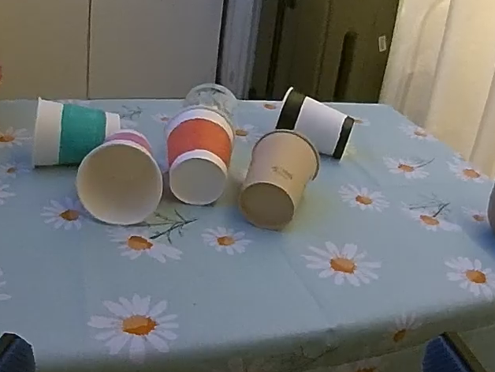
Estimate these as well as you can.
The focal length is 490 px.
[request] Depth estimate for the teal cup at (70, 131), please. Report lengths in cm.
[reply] approx. 47.5 cm
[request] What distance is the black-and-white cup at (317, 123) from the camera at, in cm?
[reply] approx. 58.3 cm
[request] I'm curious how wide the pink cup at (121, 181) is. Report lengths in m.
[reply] approx. 0.076 m
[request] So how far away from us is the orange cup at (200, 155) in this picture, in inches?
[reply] approx. 17.4 in
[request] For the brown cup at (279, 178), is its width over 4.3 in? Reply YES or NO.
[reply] NO
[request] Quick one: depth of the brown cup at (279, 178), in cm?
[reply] approx. 42.5 cm
